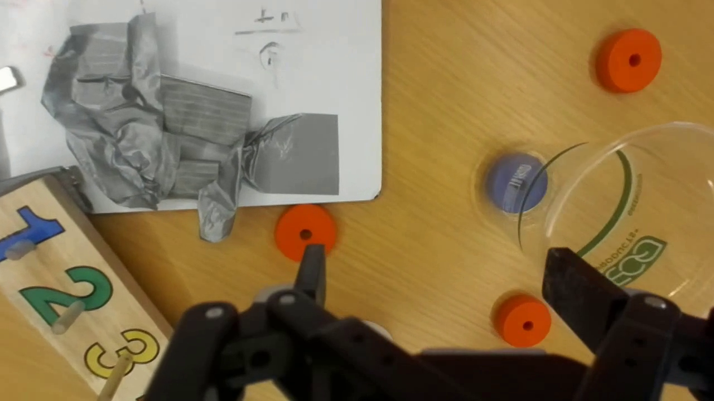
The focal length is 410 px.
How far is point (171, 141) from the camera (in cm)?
20.8
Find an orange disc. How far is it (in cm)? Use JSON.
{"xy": [305, 227], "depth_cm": 23.8}
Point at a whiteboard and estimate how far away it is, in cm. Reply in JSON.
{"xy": [321, 34], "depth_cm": 22.1}
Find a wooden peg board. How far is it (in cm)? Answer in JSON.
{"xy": [73, 270], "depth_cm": 21.0}
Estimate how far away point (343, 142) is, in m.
0.23
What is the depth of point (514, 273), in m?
0.28
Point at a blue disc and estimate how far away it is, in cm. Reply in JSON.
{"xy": [514, 182], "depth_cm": 24.5}
